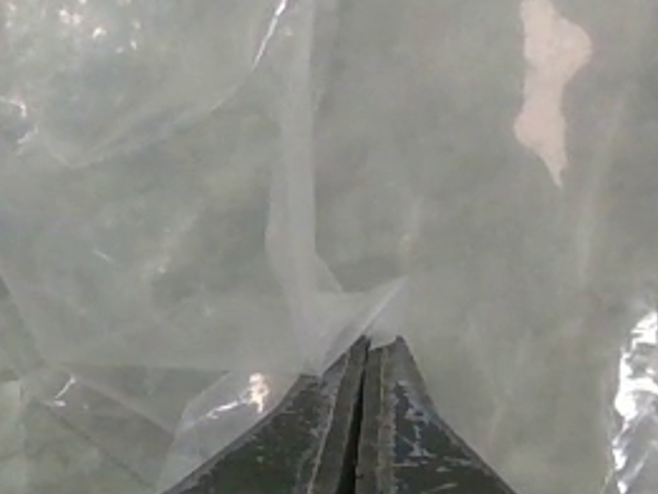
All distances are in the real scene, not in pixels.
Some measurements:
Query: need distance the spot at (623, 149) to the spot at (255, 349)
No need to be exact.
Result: 9 cm
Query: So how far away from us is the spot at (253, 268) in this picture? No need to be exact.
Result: 17 cm
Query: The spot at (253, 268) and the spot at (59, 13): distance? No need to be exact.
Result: 5 cm
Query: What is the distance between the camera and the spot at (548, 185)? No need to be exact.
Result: 19 cm
